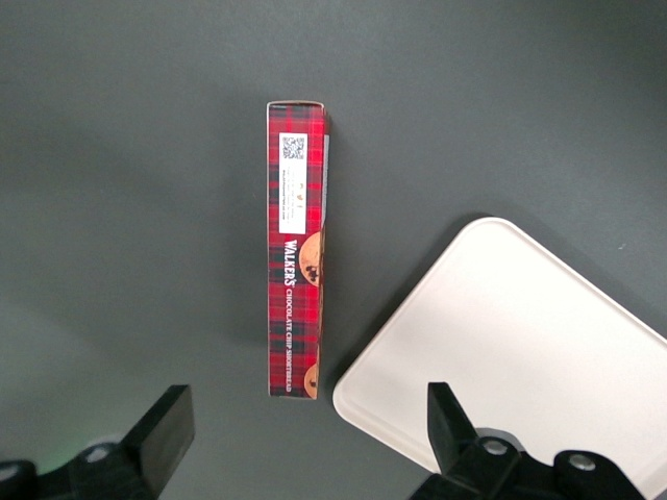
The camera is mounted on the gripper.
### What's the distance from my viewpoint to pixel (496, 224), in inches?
15.0 in

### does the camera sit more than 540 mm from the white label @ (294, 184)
no

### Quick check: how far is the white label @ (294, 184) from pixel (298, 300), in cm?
9.0 cm

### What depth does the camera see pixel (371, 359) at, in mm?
422 mm

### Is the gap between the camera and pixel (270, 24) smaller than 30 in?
yes

